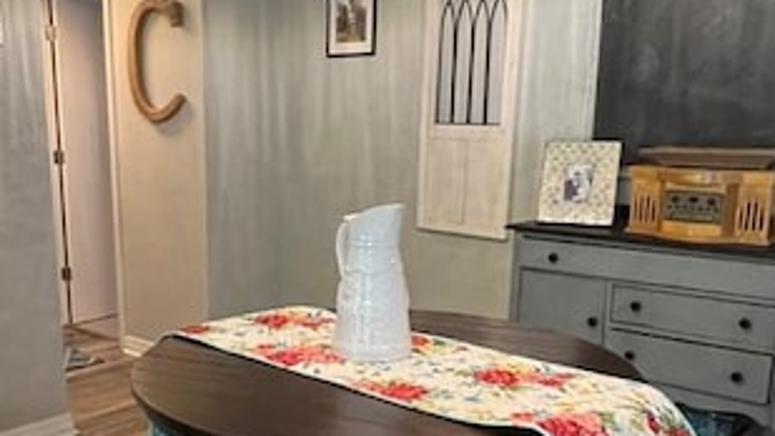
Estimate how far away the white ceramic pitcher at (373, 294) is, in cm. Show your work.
Edge pixels: (374, 206), (374, 365)
Physical size ≈ 31.3 cm
Size in the image = 365 - 206 = 159 px
Focal length ≈ 870 px
Depth = focal length * physical size / size in the image = 870 * 31.3 / 159 = 171.3 cm
